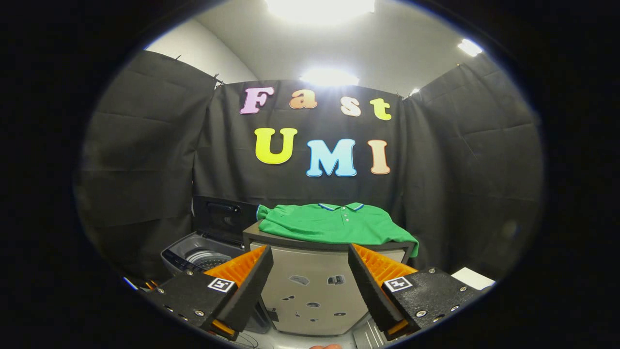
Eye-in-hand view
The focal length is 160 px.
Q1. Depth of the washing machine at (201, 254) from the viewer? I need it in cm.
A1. 51.5 cm.

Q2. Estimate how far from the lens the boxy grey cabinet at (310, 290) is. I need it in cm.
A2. 29.3 cm.

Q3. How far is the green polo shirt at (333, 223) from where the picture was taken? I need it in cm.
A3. 38.8 cm.

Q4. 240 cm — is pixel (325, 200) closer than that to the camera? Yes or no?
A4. Yes.

